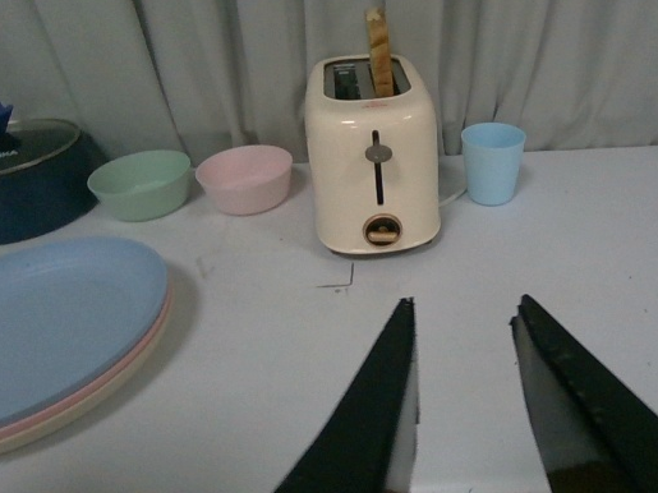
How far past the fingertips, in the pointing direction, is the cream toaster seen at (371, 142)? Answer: 35.4 cm
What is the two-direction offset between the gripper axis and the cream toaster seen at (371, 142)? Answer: Left: 3.7 cm, then down: 12.5 cm
